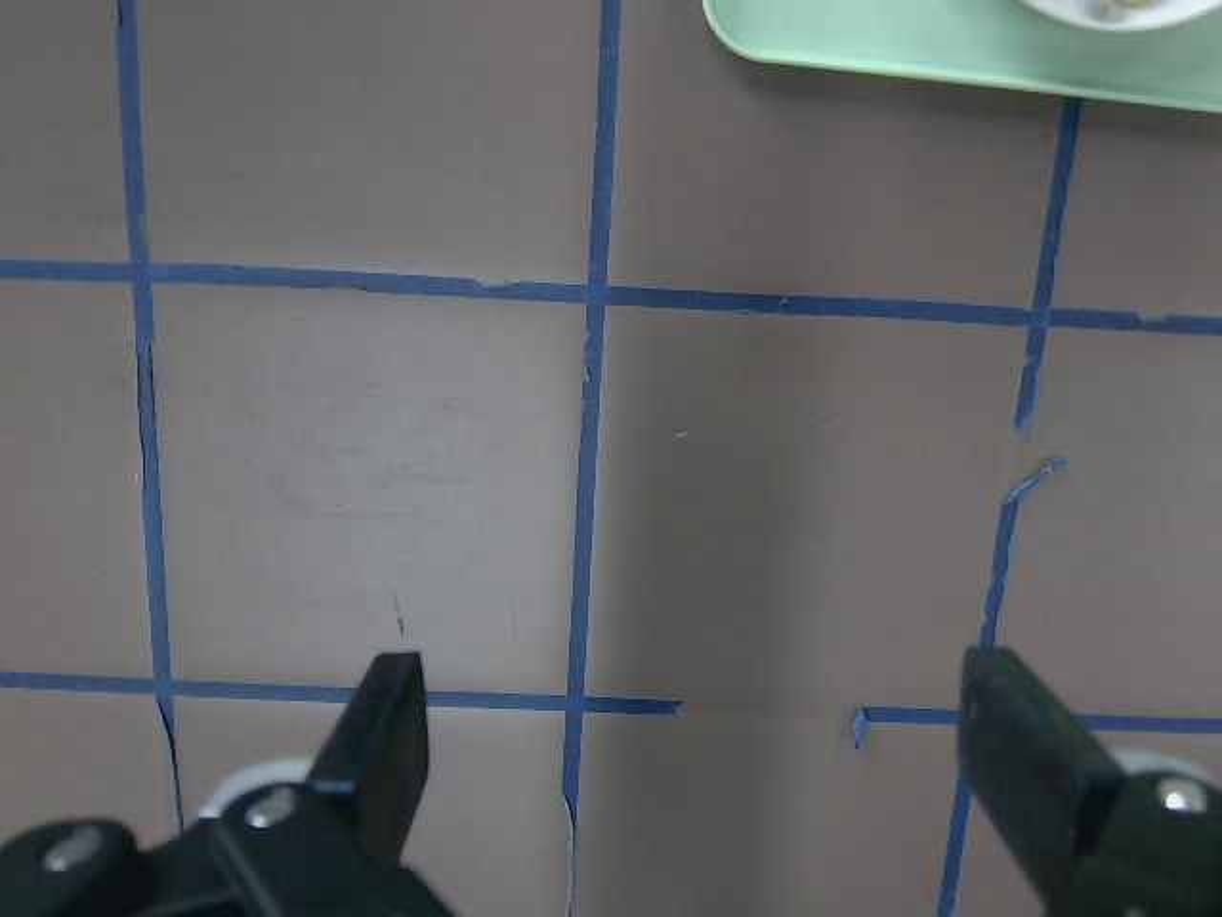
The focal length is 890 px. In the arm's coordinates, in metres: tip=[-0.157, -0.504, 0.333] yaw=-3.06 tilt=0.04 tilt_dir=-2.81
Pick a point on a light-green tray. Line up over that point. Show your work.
Light-green tray: pixel (982, 42)
Going straight down, the gripper lands at: (635, 408)
Gap right in the picture ≈ 0.177 m
Gap up in the picture ≈ 0.183 m
Picture right, in the arm's axes = (cos(yaw), sin(yaw)) = (cos(-3.06), sin(-3.06)) = (-0.997, -0.082)
Picture up, in the arm's axes = (-sin(yaw), cos(yaw)) = (0.082, -0.997)
Move = gap right × picture right + gap up × picture up = 0.177 × (-0.997, -0.082) + 0.183 × (0.082, -0.997) = (-0.161, -0.197) m
Target = tip + move = (-0.157, -0.504) + (-0.161, -0.197) = (-0.318, -0.701) m
Distance to move = √((-0.161)² + (-0.197)²) = 0.254 m
Lined up already (within 0.02 m)? 0.254 ≥ 0.02, so no
